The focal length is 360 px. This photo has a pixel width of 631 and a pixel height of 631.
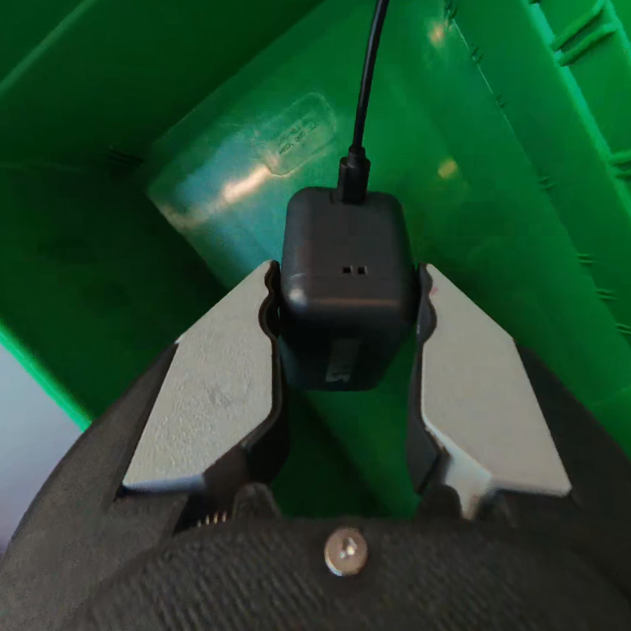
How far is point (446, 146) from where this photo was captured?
6.85 inches

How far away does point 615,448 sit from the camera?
0.063m

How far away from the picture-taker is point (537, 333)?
195 mm

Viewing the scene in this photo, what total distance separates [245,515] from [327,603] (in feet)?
0.060

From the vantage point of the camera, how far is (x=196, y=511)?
0.216 ft

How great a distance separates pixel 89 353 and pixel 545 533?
0.144m

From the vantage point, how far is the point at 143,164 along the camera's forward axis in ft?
0.656

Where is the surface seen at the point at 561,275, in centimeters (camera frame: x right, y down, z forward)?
(13.5, -2.2, 18.4)

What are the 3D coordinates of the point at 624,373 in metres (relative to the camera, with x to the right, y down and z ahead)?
(0.181, 0.034, 0.194)

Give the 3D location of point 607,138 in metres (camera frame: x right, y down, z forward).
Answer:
(0.108, -0.065, 0.120)

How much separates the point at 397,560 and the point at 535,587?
0.058ft

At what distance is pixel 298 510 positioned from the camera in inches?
7.16

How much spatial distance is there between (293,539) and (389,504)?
21.8 cm

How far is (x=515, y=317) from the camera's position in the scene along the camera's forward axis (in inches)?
7.63

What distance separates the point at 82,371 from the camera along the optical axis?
0.436 ft

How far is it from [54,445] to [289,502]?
0.349 ft

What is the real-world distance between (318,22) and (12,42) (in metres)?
0.122

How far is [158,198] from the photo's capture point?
204 millimetres
